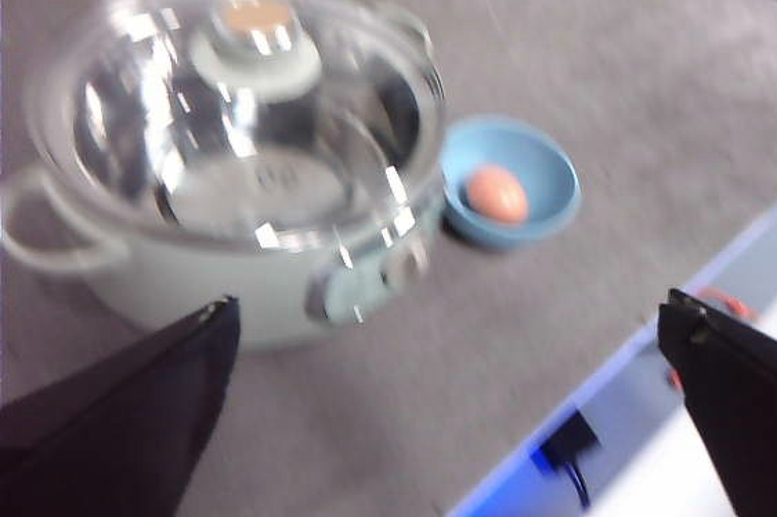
Prompt: If a cursor that belongs on the egg at (495, 195) sat on the lid instead, which way would it be off, left or right?
Response: Left.

Prompt: If the camera image were flipped horizontally, on which side of the egg at (495, 195) would the lid appear, right or left?
Response: Right.

